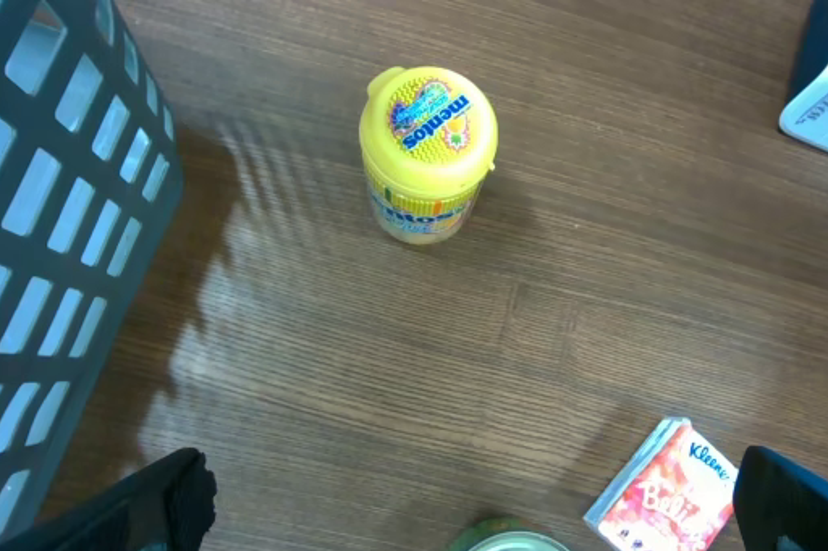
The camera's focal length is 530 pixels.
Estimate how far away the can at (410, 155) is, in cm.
21.4
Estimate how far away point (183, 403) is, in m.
0.26
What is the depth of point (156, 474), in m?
0.08
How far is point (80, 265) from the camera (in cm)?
19.3
